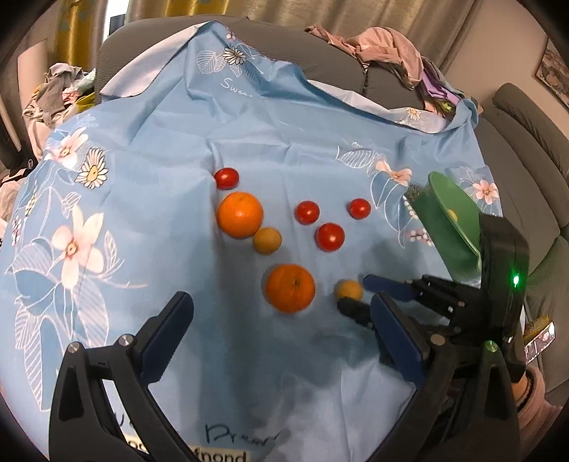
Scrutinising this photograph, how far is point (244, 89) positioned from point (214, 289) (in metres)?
0.483

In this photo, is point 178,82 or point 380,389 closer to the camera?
point 380,389

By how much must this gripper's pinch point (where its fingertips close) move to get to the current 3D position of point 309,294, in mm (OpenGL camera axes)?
(20, -16, -42)

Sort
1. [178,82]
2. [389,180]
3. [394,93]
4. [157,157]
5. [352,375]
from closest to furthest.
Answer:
[352,375]
[157,157]
[389,180]
[178,82]
[394,93]

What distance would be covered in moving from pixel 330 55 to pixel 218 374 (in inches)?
27.73

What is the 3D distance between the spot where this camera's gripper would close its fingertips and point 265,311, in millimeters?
62

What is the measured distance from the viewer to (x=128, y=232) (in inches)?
6.94

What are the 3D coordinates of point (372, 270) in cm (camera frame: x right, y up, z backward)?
(10.3, -4.6, -24.0)

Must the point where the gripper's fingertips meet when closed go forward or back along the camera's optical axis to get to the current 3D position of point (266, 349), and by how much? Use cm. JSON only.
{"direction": "forward", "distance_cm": 2.7}

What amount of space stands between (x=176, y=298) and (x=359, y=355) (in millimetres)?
154

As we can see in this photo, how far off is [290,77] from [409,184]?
1.217ft

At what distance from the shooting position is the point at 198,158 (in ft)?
0.728

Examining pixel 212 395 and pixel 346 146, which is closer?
pixel 212 395

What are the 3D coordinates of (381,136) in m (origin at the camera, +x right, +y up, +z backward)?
(0.255, 0.254, -0.500)

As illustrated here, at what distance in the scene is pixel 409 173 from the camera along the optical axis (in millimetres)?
363

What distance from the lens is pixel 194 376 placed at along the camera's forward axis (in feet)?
0.416

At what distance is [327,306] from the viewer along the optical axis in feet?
0.654

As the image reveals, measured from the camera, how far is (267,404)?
11.4 cm

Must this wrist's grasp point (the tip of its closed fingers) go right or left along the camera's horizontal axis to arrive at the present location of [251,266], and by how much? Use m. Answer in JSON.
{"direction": "left", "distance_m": 0.032}

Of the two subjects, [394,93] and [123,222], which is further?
[394,93]

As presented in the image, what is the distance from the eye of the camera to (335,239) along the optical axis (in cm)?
22.5

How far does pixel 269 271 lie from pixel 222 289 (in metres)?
0.059

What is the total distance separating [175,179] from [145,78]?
1.275 ft

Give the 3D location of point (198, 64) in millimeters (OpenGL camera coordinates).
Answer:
(-189, 366, -342)

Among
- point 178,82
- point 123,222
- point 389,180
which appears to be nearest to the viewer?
point 123,222

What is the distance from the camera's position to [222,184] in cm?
23.9

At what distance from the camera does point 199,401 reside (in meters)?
0.116
